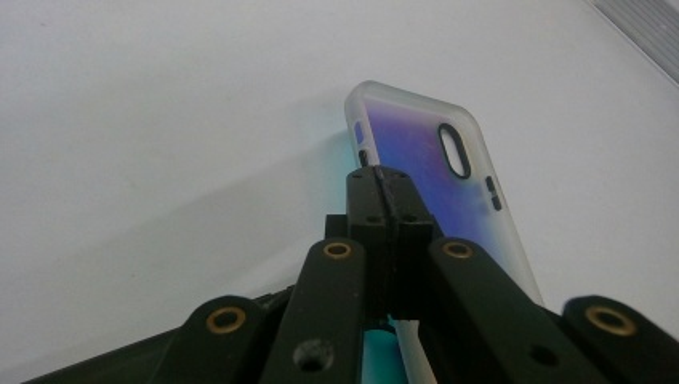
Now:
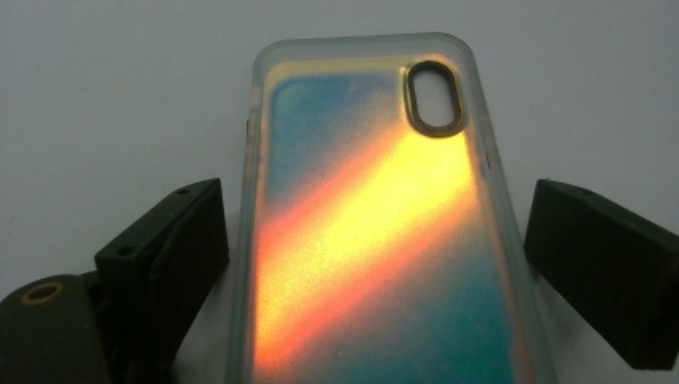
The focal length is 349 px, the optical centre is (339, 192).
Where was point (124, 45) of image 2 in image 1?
[343, 74]
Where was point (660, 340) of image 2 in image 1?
on the gripper
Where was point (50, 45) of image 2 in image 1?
[284, 60]
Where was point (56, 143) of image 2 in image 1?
[314, 148]
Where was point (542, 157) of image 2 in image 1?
[611, 217]
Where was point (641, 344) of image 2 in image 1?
on the gripper
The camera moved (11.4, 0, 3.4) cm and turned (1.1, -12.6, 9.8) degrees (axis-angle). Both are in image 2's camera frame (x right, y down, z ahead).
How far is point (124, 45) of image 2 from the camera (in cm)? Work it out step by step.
In image 1: (343, 74)
Lens distortion: small
With the camera's turn undone = (343, 74) rotated by (-1.1, 12.6, -9.8) degrees = (400, 73)
Disparity in x = 400 - 124 = 276 px
Pixels from centre = 400 - 339 = 61 px
Depth = (focal length × move right - pixels from centre × move ahead) / disparity = (349 × 11.4 - 61 × 3.4) / 276 = (3978.6 - 207.4) / 276 = 3771.2 / 276 = 13.7 cm
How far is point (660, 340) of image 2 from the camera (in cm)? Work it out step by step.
In image 1: it moves with the camera, so can't triangulate
Depth by eye ≈ 5.9 cm
